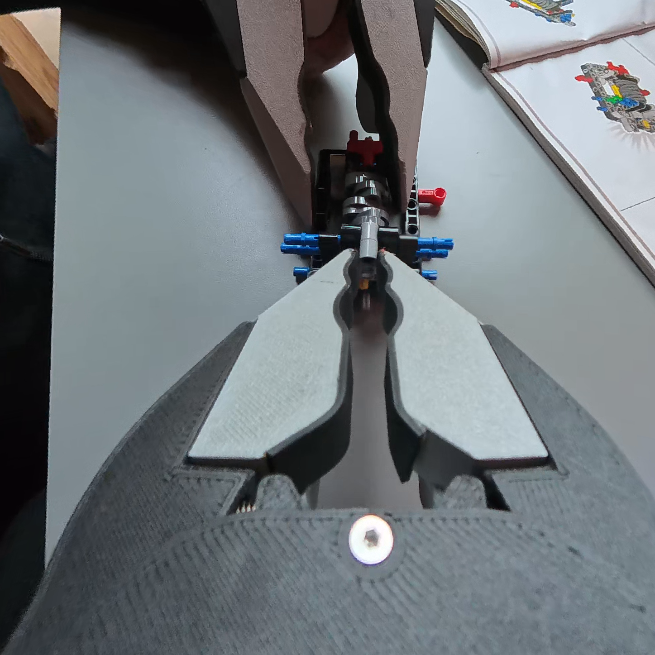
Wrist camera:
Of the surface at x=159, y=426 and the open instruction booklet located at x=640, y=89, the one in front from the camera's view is the surface at x=159, y=426.
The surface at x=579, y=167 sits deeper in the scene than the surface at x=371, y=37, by 5.0 cm.
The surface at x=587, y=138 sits 19.9 cm from the camera.
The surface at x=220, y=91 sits 23.5 cm from the camera.
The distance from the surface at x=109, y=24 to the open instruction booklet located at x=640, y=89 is 37.7 cm.
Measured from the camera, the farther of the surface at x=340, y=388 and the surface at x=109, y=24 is the surface at x=109, y=24.
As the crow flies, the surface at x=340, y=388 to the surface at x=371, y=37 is 15.1 cm.
